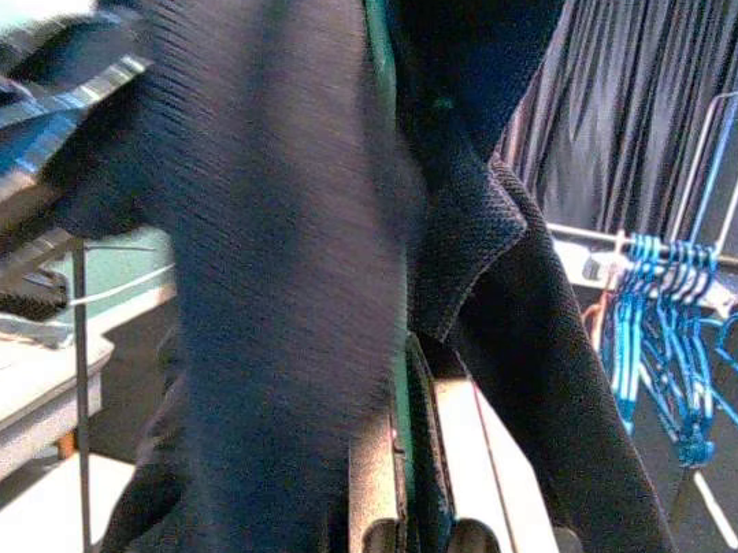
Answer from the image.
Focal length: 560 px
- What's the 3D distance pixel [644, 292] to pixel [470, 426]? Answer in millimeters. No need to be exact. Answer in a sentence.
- The 3D distance between pixel [644, 292] and pixel [470, 426] comes to 634 millimetres.
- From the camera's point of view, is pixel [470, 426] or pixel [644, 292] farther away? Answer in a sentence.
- For pixel [644, 292] versus pixel [470, 426], the deeper object is pixel [644, 292].
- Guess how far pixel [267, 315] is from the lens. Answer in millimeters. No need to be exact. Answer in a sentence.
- Pixel [267, 315] appears at a camera distance of 67 millimetres.
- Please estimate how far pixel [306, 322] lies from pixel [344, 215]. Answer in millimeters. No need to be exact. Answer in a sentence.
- The actual distance between pixel [306, 322] and pixel [344, 215] is close to 15 millimetres.
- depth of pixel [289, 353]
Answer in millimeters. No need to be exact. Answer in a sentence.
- Pixel [289, 353] sits 67 millimetres from the camera.
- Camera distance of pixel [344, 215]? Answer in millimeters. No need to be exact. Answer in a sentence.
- Relative to the camera, pixel [344, 215] sits at a depth of 73 millimetres.
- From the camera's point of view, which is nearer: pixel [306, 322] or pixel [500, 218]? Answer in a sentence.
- Of pixel [306, 322] and pixel [500, 218], the lower depth value goes to pixel [306, 322].
